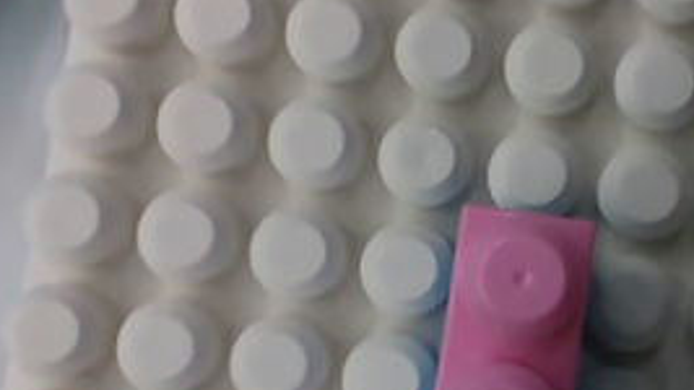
What is the Euclidean distance between the spot at pixel (162, 79) and the spot at pixel (424, 37), in centimetres? Return JSON.
Answer: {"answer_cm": 7.7}
What depth does the camera see the spot at pixel (375, 157) at, in centimetres? Return JSON.
Answer: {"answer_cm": 33.7}
is the spot at pixel (224, 66) closer than 60 centimetres to the camera
Return JSON.
Answer: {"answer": true}
How far does the spot at pixel (424, 68) lie from the point of view of this shot, in centimetres? Return JSON.
Answer: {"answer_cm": 33.2}
Measure the straight-line distance from the spot at pixel (375, 157) to the spot at pixel (308, 68). Give it in centimetres. Return JSON.
Answer: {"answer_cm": 3.1}
what depth is the spot at pixel (308, 68) at
Give it in centimetres. Return JSON.
Answer: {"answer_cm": 33.8}
